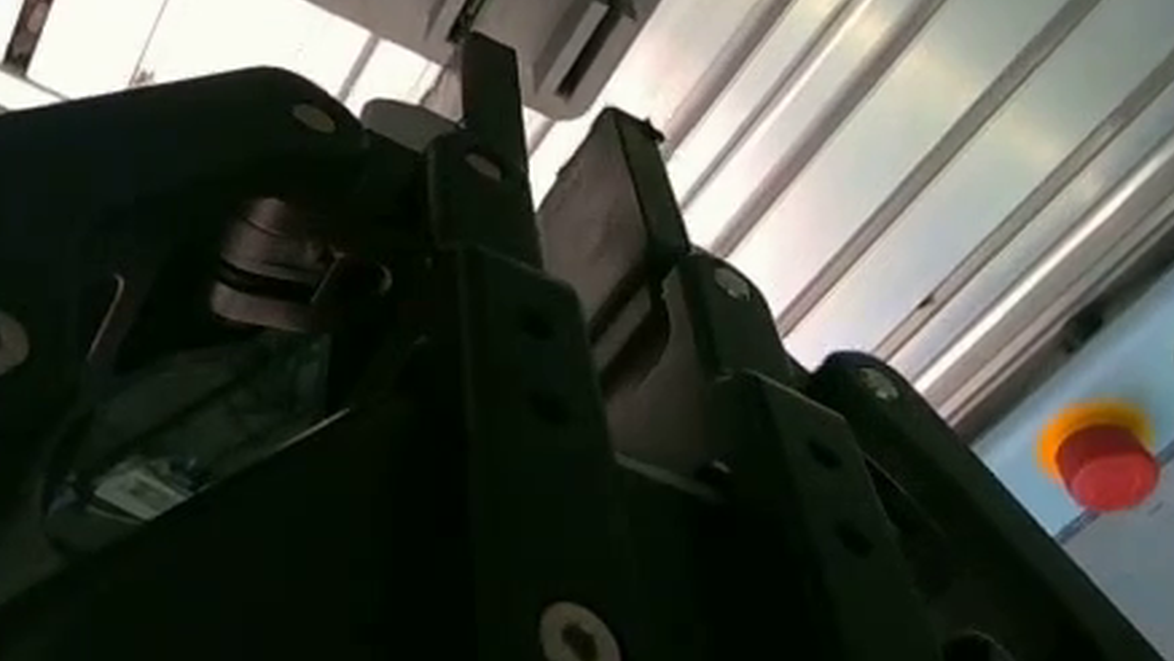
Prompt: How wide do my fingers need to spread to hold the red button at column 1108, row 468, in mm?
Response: 30

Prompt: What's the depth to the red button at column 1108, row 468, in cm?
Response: 34.6

